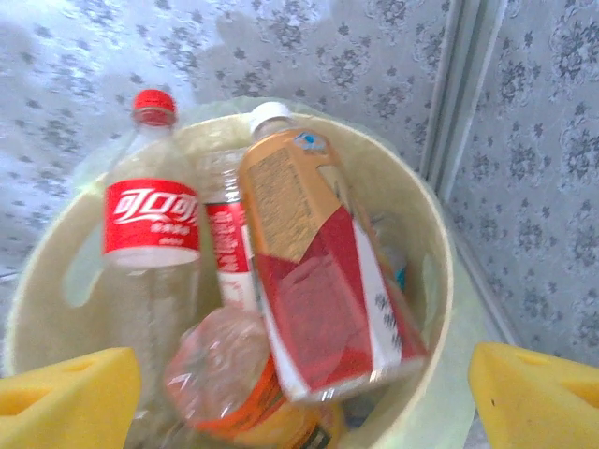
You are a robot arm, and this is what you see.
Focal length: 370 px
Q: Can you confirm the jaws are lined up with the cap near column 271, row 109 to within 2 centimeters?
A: No.
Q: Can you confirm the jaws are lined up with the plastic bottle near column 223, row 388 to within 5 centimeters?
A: No.
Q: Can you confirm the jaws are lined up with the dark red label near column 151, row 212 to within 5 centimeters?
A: No.
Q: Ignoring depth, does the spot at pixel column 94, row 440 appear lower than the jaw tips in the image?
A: Yes.
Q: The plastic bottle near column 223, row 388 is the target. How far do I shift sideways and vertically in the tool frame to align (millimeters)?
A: 39 to the left, 78 down
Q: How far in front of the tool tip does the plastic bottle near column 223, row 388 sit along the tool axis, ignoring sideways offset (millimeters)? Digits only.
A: 59
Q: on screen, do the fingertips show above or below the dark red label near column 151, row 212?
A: Below.
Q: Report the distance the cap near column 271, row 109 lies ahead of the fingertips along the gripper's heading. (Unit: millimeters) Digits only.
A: 182
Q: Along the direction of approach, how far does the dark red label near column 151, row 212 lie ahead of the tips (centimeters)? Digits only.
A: 13.8
